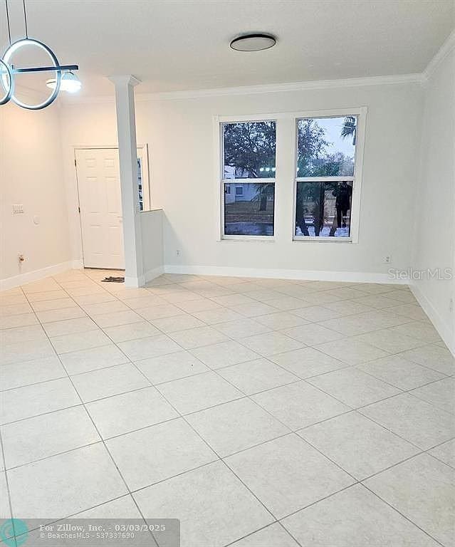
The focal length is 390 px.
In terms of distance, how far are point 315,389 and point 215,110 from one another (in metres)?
4.37

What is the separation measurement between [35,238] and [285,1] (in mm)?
4572

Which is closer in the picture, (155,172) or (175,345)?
(175,345)

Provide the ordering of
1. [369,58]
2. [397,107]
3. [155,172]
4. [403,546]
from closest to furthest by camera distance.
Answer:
[403,546] → [369,58] → [397,107] → [155,172]

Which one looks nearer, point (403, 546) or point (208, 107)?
point (403, 546)

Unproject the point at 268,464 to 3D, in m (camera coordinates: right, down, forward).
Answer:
(0.20, 0.92, 1.90)

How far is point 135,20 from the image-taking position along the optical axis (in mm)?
3229

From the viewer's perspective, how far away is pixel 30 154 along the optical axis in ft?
18.4

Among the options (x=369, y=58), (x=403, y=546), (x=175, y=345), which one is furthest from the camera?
(x=369, y=58)

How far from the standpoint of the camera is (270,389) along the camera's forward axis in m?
2.61

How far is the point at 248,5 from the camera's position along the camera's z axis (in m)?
2.97

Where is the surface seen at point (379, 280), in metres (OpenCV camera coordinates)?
(2.12, 0.09, 5.50)

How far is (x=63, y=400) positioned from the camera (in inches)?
97.7

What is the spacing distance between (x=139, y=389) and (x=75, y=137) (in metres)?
4.99

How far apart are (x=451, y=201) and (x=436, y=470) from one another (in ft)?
8.41

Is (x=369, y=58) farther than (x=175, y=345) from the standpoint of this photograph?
Yes

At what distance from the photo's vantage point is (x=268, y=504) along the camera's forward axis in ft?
5.43

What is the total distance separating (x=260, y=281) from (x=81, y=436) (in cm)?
386

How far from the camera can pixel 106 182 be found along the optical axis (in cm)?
625

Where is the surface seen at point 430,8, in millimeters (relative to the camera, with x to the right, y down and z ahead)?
(1547, -2022, 3006)

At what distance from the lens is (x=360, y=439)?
2.09m

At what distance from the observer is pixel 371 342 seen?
11.2ft

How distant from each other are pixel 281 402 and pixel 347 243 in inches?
141
